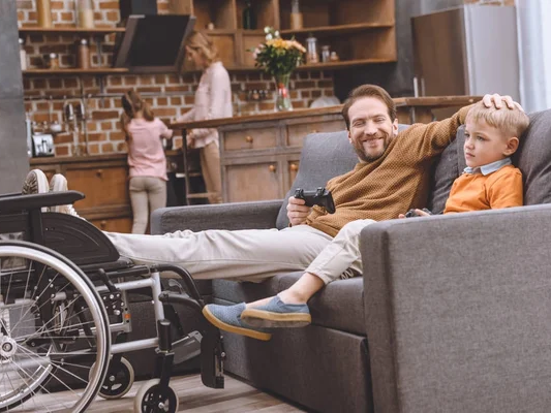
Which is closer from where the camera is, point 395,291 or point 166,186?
point 395,291

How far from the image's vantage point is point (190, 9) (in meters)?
7.62

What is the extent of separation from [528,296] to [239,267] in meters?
1.00

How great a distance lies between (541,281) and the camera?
2432 mm

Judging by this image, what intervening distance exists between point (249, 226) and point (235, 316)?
1.11m

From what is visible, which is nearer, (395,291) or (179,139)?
(395,291)

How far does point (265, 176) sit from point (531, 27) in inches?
91.2

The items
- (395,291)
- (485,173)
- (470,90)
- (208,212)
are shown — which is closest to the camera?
(395,291)

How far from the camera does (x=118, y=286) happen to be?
9.14 feet

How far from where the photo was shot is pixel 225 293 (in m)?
3.42

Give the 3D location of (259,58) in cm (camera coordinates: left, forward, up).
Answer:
(11, 701, 104)

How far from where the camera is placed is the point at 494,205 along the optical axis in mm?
2743

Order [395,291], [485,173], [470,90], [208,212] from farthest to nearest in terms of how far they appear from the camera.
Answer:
[470,90]
[208,212]
[485,173]
[395,291]

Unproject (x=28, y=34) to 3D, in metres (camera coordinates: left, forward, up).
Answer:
(1.82, 7.39, 1.27)

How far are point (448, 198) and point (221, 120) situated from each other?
11.3 ft

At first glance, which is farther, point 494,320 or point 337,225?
point 337,225

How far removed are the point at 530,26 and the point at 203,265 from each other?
4.69 m

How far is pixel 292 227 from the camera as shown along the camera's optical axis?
332cm

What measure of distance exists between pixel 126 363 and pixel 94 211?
4080mm

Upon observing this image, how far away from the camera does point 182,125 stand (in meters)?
6.83

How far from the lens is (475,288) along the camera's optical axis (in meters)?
2.37

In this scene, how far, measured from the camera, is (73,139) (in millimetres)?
7570

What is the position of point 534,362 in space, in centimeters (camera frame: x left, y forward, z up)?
(-63, 242, -38)
